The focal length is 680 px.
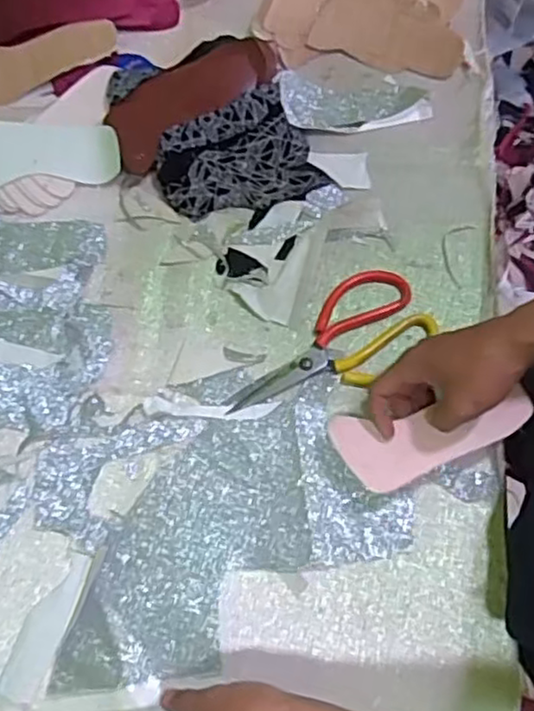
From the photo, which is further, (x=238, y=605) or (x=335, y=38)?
(x=335, y=38)

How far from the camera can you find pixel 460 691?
56.7 centimetres

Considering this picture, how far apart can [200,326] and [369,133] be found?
28.0cm

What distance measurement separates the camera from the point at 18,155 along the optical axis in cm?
69.6

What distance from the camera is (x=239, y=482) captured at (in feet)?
2.027

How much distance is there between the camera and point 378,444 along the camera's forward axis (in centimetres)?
57.5

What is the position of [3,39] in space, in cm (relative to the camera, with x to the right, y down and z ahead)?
(-29.9, -35.9, 76.6)

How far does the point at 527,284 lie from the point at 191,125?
1024 mm

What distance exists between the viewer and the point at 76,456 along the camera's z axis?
629mm

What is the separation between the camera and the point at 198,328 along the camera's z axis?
2.171ft

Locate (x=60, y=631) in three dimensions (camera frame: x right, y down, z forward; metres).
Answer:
(-0.175, 0.234, 0.588)

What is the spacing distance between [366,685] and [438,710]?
6.1cm

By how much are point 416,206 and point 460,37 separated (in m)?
0.209

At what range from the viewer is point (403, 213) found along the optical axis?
69.1 centimetres

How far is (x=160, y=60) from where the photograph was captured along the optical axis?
30.20 inches

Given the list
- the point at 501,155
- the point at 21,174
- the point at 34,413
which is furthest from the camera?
the point at 501,155

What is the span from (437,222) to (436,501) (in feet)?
0.923

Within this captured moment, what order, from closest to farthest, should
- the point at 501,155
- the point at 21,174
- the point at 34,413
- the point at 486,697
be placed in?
the point at 486,697, the point at 34,413, the point at 21,174, the point at 501,155

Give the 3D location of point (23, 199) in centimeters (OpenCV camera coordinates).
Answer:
(-24.9, -16.1, 69.6)

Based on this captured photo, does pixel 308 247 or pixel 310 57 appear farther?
pixel 310 57

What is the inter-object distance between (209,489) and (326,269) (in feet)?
0.794

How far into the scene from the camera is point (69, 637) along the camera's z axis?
0.570 m

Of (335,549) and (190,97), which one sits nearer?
(335,549)
